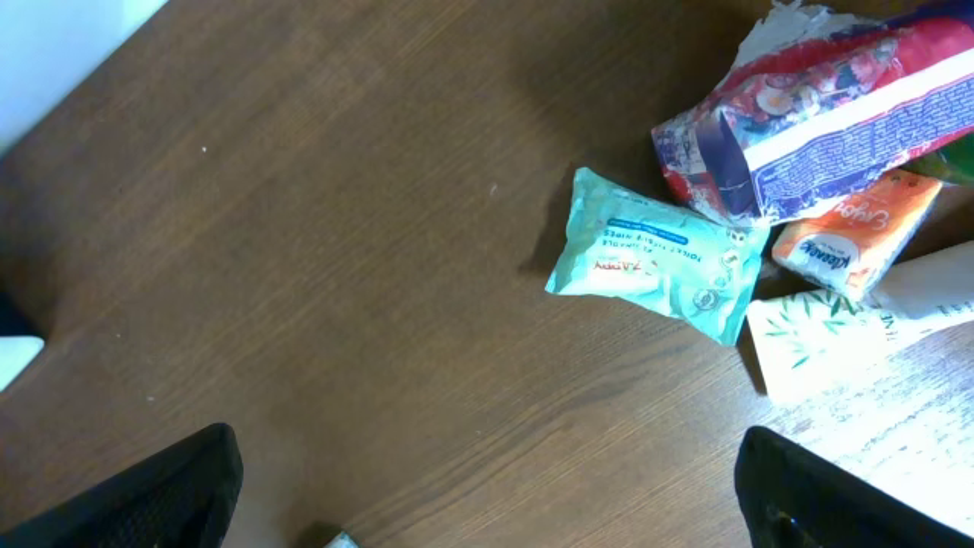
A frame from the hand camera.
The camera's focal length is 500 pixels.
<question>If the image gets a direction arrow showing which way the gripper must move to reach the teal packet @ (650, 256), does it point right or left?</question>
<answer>right</answer>
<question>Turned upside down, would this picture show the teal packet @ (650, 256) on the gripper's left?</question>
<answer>yes</answer>
